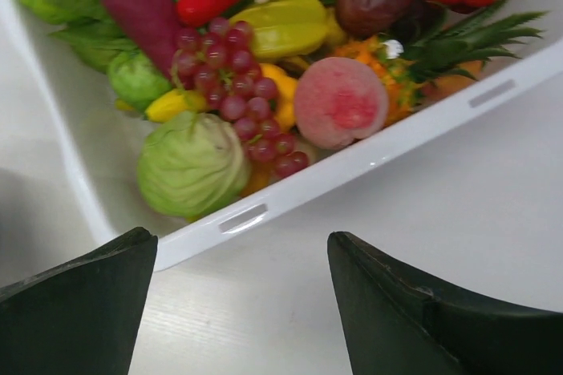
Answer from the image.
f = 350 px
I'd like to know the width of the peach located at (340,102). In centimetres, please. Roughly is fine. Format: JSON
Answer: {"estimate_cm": 7}
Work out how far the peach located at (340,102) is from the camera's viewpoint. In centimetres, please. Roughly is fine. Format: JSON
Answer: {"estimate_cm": 24}
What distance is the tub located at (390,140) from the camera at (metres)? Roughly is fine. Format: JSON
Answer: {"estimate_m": 0.25}
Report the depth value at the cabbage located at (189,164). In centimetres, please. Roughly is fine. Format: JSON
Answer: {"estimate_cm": 26}
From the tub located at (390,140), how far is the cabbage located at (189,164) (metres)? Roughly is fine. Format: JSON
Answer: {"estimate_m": 0.15}
